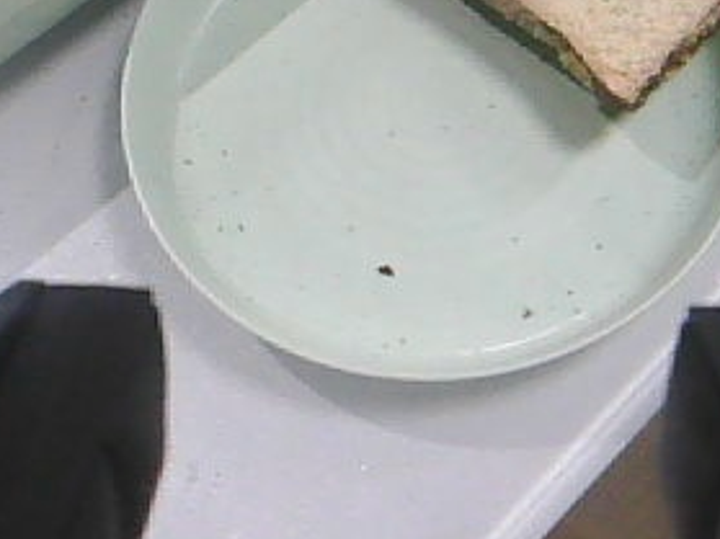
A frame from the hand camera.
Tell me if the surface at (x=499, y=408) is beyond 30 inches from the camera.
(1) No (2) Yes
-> (1) No
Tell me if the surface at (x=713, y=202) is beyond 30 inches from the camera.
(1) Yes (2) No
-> (2) No
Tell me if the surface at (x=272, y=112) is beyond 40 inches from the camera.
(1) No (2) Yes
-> (1) No
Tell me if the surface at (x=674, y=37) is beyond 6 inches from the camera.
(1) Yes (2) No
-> (1) Yes
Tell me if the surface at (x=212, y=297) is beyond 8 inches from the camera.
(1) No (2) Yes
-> (2) Yes
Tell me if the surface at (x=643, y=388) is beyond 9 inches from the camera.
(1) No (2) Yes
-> (2) Yes
